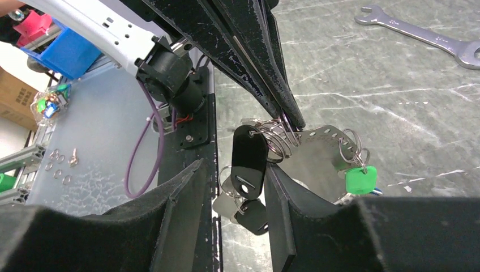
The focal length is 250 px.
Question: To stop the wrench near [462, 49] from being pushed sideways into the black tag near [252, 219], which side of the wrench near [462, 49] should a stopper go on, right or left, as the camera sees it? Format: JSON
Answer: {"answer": "left"}

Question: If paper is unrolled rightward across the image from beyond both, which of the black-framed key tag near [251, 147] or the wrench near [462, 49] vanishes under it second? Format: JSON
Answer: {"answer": "the wrench"}

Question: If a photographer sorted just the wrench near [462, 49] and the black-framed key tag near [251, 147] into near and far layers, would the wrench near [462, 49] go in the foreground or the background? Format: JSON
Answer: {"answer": "the background"}

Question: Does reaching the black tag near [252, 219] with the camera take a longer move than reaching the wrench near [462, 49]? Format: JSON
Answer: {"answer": "no"}

